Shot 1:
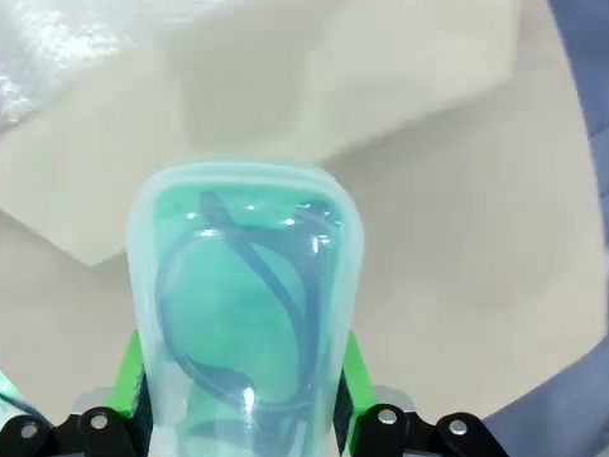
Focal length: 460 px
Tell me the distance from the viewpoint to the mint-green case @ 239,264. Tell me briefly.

Roughly 11.5 cm from the viewpoint.

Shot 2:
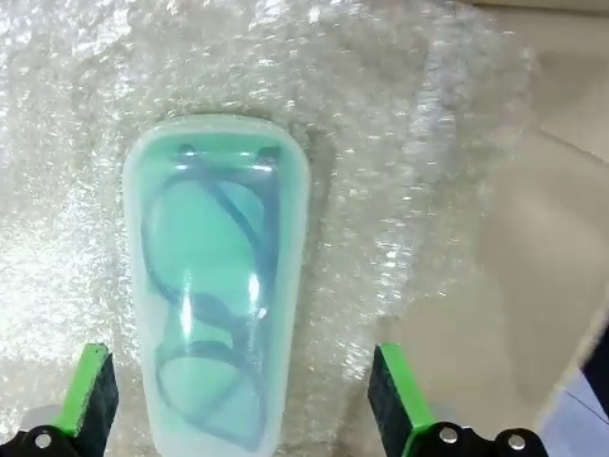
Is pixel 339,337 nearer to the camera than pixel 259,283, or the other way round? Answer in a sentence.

Pixel 259,283 sits closer.

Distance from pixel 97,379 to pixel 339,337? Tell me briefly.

12.1 cm

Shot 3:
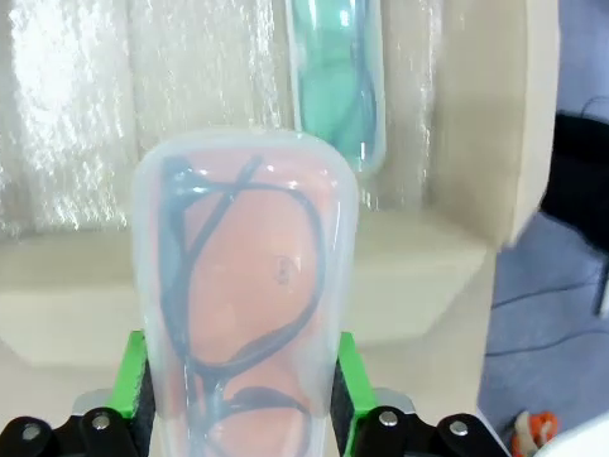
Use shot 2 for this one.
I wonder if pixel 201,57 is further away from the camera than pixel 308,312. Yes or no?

No.

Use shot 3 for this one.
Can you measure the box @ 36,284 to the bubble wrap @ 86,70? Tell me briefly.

14.9 cm

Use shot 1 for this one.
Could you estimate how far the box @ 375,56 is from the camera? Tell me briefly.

Looks like 24.2 cm.

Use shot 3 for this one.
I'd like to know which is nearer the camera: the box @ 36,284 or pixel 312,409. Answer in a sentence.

Pixel 312,409 is nearer the lens.

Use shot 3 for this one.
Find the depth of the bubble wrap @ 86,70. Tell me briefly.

Approximately 27.7 cm.

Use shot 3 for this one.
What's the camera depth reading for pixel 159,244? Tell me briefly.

11.8 cm or so.

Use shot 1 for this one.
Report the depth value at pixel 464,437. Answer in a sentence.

That's 9.8 cm.

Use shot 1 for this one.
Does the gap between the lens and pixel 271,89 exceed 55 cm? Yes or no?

No.

